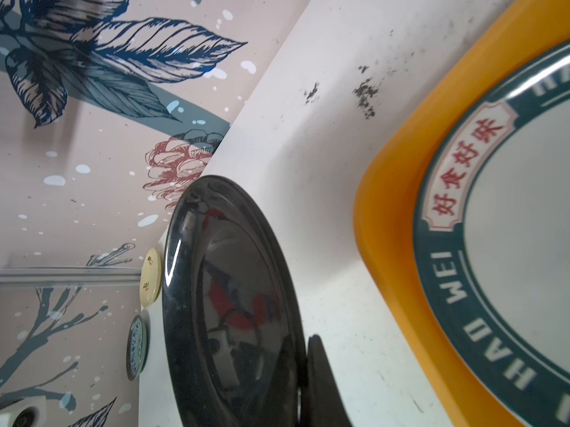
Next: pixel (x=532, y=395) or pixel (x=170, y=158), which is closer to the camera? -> pixel (x=532, y=395)
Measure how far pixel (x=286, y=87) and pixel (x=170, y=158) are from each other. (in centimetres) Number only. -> 31.9
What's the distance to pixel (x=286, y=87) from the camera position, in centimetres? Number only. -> 37.6
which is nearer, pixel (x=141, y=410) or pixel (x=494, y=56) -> pixel (x=494, y=56)
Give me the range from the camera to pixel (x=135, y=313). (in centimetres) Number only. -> 81.3
